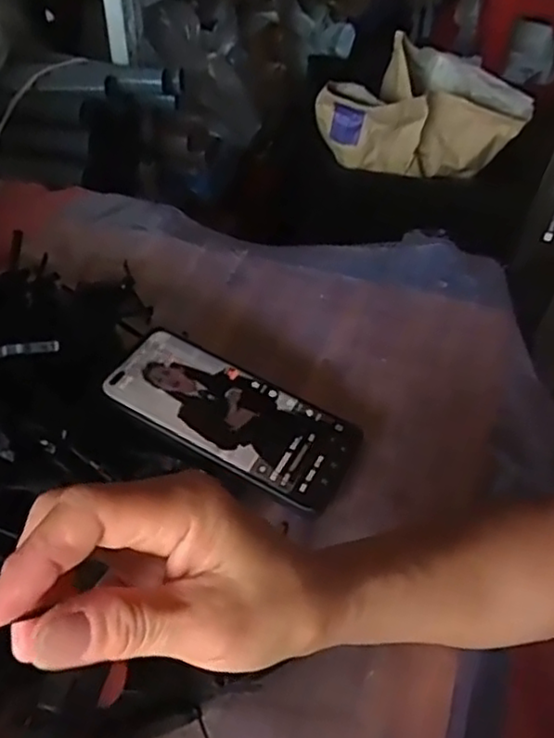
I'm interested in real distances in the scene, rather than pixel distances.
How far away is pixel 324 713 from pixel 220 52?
1145mm

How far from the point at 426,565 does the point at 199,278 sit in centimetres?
36.7

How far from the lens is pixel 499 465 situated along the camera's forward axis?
459mm

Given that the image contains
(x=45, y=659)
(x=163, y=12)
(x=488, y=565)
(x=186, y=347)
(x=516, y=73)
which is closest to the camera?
(x=45, y=659)

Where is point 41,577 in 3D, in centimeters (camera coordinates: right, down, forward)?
(-6.7, 6.0, 18.8)

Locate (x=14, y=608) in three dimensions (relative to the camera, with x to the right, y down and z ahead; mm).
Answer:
(-73, 67, 184)

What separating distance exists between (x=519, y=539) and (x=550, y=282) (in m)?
0.976

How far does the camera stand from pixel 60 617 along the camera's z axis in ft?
0.626

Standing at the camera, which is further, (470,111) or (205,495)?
(470,111)

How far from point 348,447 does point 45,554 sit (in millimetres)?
273

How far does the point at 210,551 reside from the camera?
218 mm

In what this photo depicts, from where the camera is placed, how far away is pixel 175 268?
0.603m

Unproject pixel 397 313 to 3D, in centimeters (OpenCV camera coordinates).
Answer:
(9.6, -4.4, 55.0)

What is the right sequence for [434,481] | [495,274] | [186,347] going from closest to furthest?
1. [434,481]
2. [186,347]
3. [495,274]

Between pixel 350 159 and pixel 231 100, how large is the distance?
24.8 cm

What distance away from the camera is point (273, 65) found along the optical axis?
55.97 inches

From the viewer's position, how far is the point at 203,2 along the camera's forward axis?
47.11 inches

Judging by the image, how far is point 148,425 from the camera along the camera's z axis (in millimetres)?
417

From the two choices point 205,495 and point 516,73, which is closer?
point 205,495

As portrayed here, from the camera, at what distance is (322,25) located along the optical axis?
163.9 centimetres

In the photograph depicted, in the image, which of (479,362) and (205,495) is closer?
(205,495)

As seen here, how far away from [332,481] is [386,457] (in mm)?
48

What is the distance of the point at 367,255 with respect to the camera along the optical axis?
2.134ft
